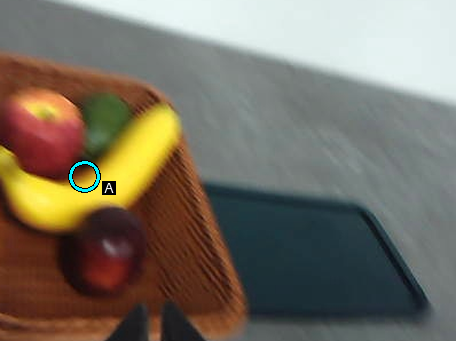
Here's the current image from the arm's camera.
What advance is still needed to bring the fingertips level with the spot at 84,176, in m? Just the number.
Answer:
0.290
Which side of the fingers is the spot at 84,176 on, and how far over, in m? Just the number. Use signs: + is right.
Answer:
-0.058
